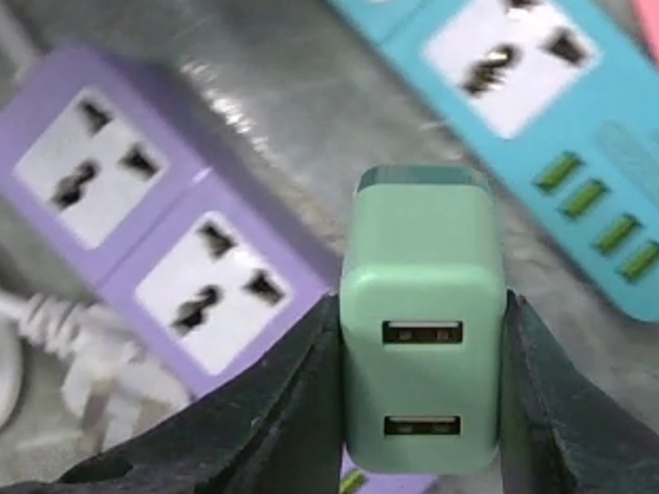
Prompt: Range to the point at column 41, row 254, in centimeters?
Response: Close to 28.2 cm.

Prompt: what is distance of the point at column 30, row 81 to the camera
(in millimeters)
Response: Estimated at 245 mm.

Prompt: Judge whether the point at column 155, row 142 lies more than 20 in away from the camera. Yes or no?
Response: no

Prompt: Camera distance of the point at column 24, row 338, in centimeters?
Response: It's 28.6 cm away.

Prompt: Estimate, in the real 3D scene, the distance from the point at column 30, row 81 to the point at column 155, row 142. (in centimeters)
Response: Looks like 4.1 cm.

